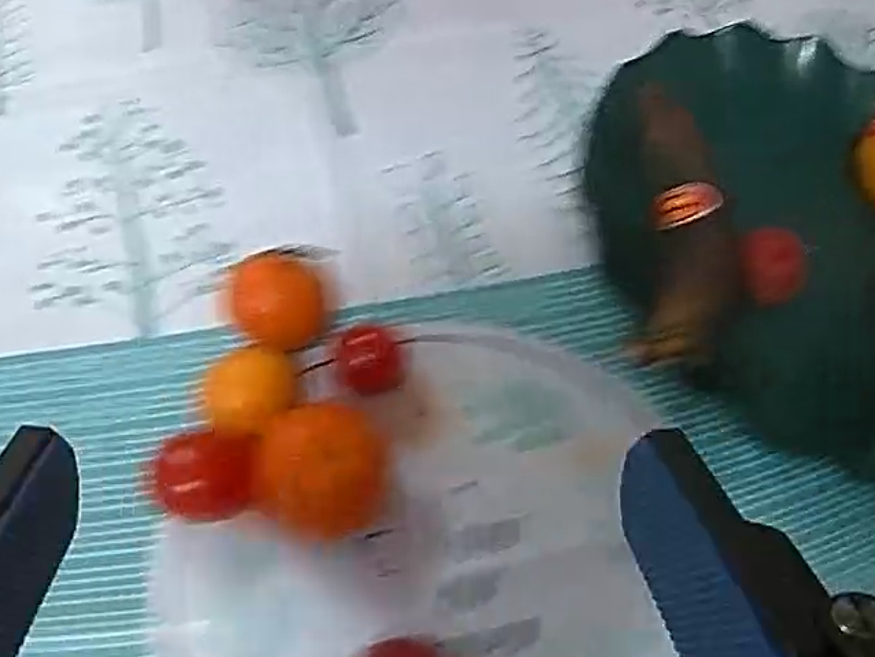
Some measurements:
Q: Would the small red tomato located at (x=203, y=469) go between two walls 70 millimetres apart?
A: yes
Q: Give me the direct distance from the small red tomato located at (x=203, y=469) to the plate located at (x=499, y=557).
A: 105 millimetres
